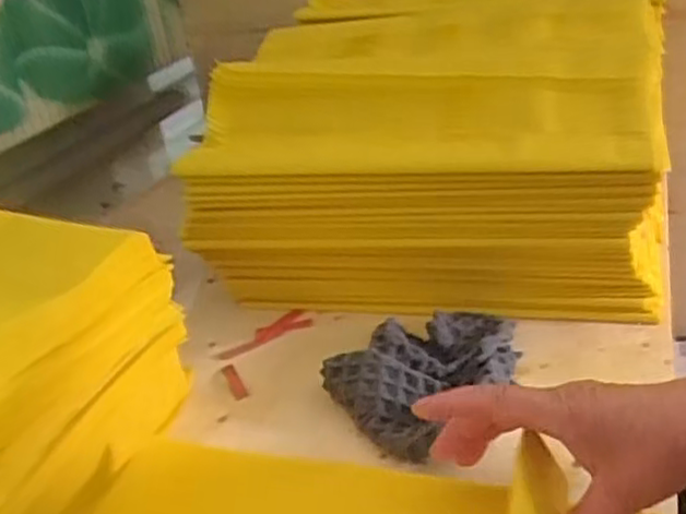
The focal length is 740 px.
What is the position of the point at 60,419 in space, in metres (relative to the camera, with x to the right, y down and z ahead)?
(-0.166, 0.097, 0.475)

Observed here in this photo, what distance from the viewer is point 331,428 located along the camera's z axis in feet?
1.717

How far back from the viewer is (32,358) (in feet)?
1.447

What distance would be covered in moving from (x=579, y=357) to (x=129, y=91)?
2.334ft

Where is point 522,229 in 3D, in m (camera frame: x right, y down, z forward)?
(0.135, -0.020, 0.545)

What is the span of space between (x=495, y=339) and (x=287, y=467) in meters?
0.188

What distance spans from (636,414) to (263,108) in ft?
1.408

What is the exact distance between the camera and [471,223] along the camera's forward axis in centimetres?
55.4

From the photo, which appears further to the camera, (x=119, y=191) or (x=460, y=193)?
(x=119, y=191)

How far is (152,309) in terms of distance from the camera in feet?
1.754

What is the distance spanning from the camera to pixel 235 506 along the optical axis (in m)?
0.446

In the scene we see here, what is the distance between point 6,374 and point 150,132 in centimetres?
76.3

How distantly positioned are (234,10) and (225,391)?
81.0cm

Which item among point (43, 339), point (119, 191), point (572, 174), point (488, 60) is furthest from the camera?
point (119, 191)

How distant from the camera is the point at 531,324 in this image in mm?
589

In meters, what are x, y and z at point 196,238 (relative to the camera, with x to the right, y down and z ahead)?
(-0.119, -0.015, 0.642)

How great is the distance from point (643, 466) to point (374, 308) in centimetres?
34.0

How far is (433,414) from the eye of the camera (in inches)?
15.10

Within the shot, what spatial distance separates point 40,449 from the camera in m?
0.466

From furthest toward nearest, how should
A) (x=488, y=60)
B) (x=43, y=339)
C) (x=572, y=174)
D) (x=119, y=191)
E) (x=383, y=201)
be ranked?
(x=119, y=191) > (x=488, y=60) > (x=383, y=201) > (x=572, y=174) > (x=43, y=339)

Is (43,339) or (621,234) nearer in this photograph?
(43,339)

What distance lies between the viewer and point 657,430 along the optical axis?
0.346 meters
